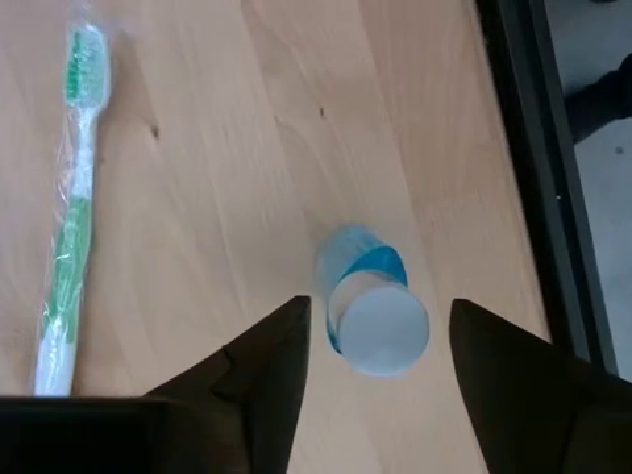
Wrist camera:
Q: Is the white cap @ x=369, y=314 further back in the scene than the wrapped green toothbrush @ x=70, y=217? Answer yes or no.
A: No.
